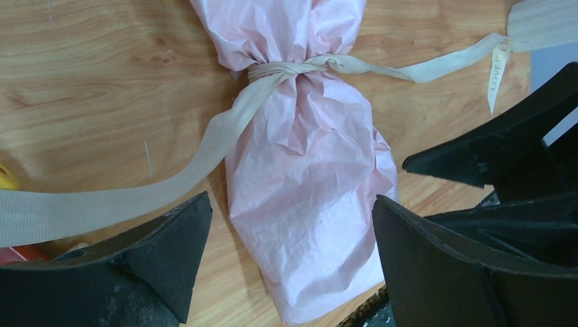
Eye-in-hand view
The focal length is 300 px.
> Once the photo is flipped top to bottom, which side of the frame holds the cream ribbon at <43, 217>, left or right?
Left.
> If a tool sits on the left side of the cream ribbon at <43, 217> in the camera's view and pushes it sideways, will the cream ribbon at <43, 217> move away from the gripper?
No.
